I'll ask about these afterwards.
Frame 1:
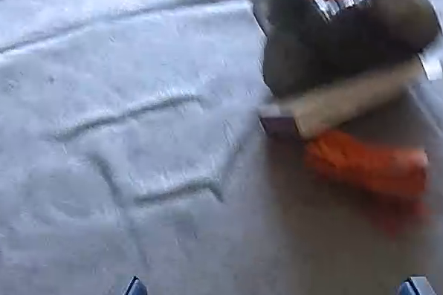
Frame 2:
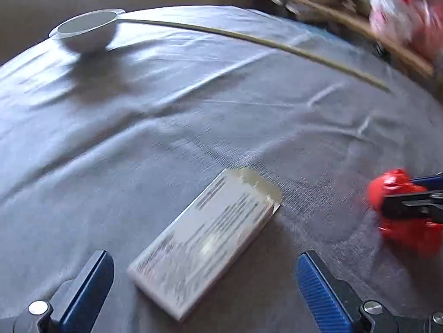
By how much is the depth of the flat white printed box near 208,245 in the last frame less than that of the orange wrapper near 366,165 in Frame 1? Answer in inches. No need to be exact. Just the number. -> 3
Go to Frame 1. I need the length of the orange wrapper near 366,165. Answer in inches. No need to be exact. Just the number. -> 3
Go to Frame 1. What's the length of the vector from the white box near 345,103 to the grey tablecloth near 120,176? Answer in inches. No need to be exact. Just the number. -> 5
